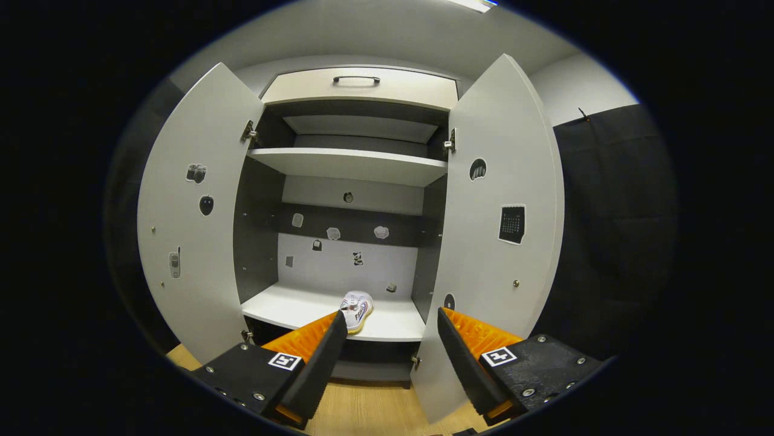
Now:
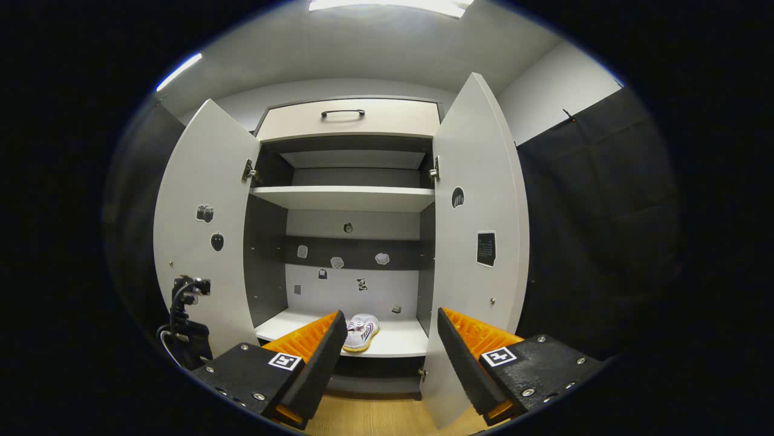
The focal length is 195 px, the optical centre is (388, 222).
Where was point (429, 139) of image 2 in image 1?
[446, 112]
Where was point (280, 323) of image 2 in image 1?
[268, 298]
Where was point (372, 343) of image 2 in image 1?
[365, 325]
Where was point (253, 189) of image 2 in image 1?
[251, 150]
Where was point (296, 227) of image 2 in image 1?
[293, 194]
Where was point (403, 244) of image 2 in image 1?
[405, 218]
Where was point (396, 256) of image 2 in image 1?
[396, 231]
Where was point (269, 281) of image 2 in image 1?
[260, 251]
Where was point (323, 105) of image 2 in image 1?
[336, 71]
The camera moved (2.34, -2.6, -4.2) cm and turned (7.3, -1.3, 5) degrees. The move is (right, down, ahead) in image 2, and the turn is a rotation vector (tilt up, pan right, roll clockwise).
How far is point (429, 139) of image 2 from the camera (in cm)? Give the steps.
Same point in image 1: (446, 112)
Lens distortion: too large to triangulate
Depth ≈ 54.5 cm
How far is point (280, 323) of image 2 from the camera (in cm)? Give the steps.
Same point in image 1: (268, 298)
Lens distortion: too large to triangulate
Depth ≈ 56.2 cm
